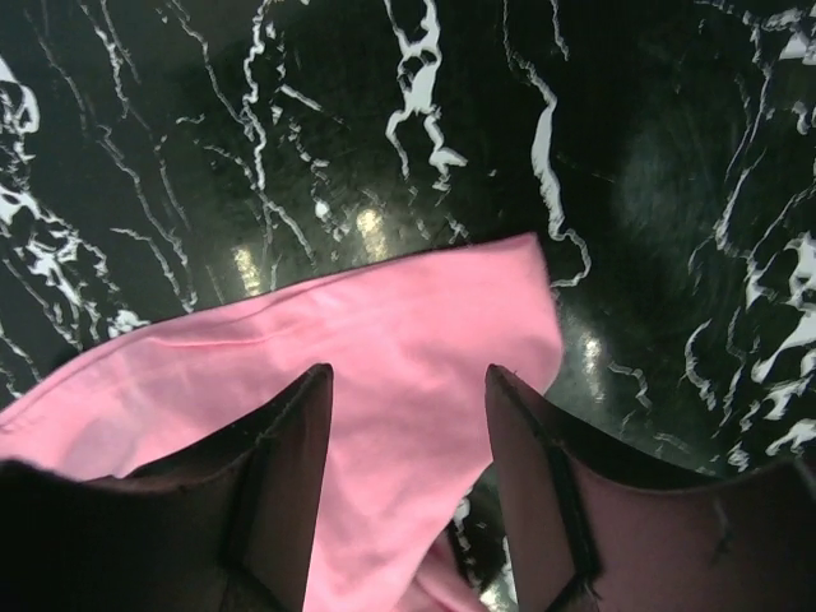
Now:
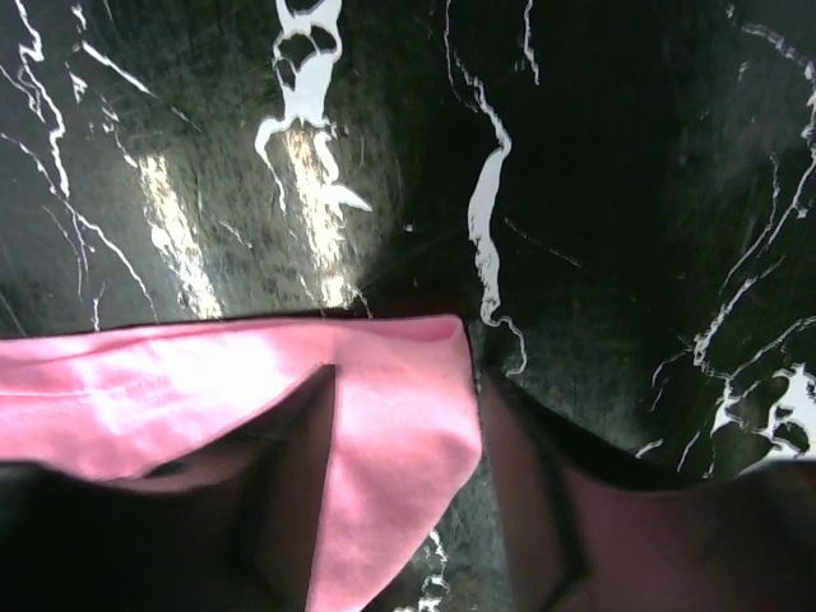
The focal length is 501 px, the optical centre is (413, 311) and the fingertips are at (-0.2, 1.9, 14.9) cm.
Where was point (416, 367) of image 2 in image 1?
[506, 277]
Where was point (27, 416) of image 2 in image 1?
[225, 360]
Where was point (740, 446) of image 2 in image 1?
[774, 317]
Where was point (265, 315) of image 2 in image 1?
[393, 257]
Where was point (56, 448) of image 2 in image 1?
[246, 382]
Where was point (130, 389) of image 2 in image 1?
[296, 331]
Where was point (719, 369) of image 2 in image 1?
[739, 249]
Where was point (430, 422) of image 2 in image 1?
[520, 323]
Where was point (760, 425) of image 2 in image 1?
[786, 295]
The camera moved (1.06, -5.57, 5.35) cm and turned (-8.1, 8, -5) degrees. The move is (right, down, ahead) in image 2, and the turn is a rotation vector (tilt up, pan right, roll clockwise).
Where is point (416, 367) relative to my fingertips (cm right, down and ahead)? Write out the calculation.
Same point in image 1: (506, 277)
Lens distortion: small
Corrected for the turn = (506, 277) rotated by (8.1, -8, 5) degrees = (442, 211)
Disparity in y = 211 − 367 = -156 px
Pixels from centre = 211 − 311 = -100 px
Depth = (focal length × move down − pixels from centre × move ahead) ÷ disparity = (501 × (-5.57) − (-100) × 5.35) ÷ (-156) = (-2790.57 − (-535)) ÷ (-156) = -2255.57 ÷ (-156) = 14.5 cm
Right of the camera = (x − centre x) × depth ÷ focal length = (416 − 413) × 14.5 ÷ 501 = 0.1 cm
Down from the camera = (y − centre y) × depth ÷ focal length = (367 − 311) × 14.5 ÷ 501 = 1.6 cm
From the fingertips = (right, down, depth) − fingertips = (0.1, 1.6, 14.5) − (-0.2, 1.9, 14.9) = (0.3, -0.3, -0.4) cm
Between the fingers? yes
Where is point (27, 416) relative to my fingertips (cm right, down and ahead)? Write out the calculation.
Same point in image 1: (225, 360)
Lens distortion: small
Corrected for the turn = (225, 360) rotated by (8.1, -8, 5) degrees = (140, 269)
Disparity in y = 269 − 416 = -147 px
Pixels from centre = 269 − 311 = -42 px
Depth = (focal length × move down − pixels from centre × move ahead) ÷ disparity = (501 × (-5.57) − (-42) × 5.35) ÷ (-147) = (-2790.57 − (-224.7)) ÷ (-147) = -2565.87 ÷ (-147) = 17.5 cm
Right of the camera ≈ -13.7 cm
Down from the camera ≈ 3.7 cm
From the fingertips = (right, down, depth) − fingertips = (-13.7, 3.7, 17.5) − (-0.2, 1.9, 14.9) = (-13.5, 1.8, 2.6) cm
Between the fingers? no
